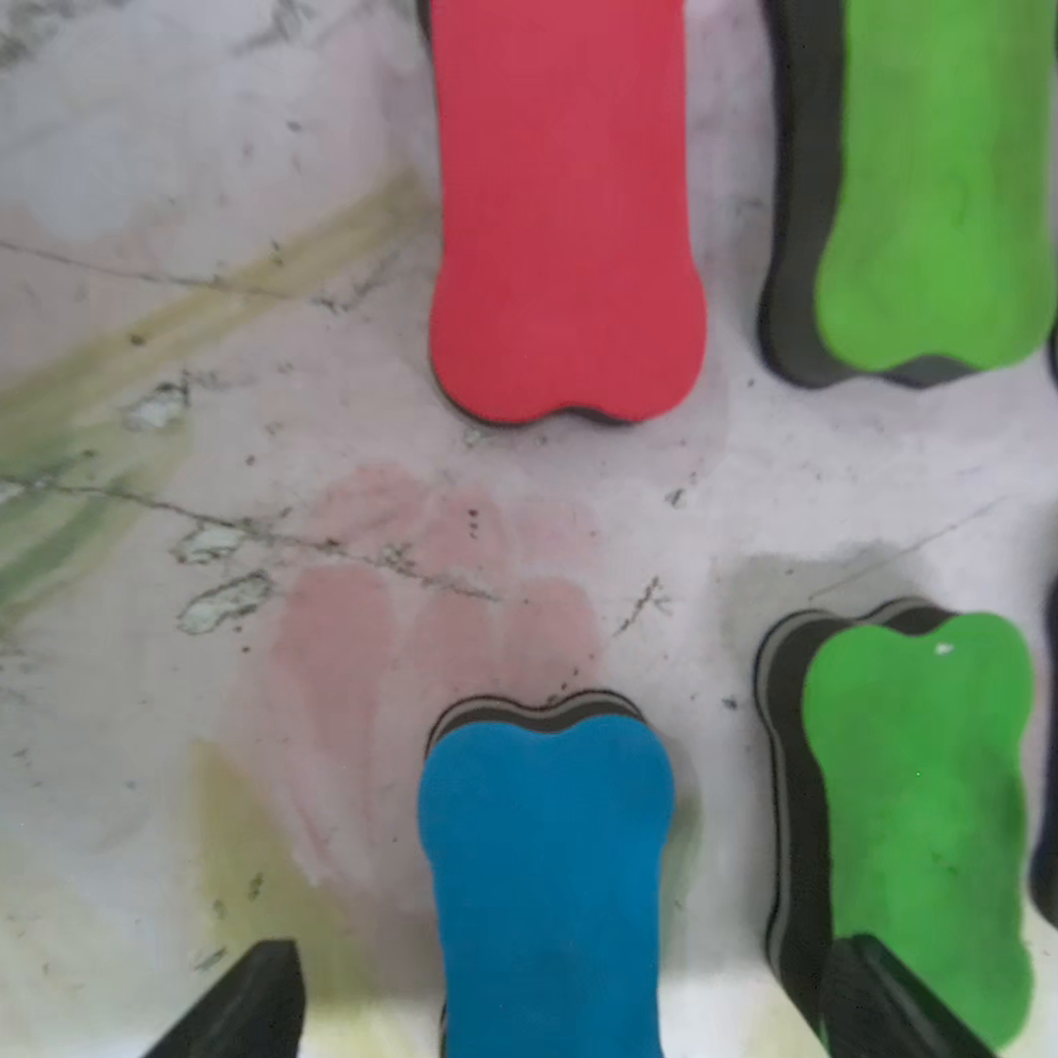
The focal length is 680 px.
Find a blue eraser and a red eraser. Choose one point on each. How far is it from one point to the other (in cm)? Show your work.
Blue eraser: pixel (546, 791), depth ≈ 10.1 cm
Red eraser: pixel (566, 322), depth ≈ 9.2 cm
Offset in the image plane ≈ 6.2 cm
Depth offset = 10.1 − 9.2 = 0.9 cm
Distance = √(offset in the image plane² + depth offset²) = √(6.2² + 0.9²) = 6.3 cm
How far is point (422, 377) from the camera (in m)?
0.111
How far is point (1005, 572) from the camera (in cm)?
12.7
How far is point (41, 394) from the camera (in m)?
0.105
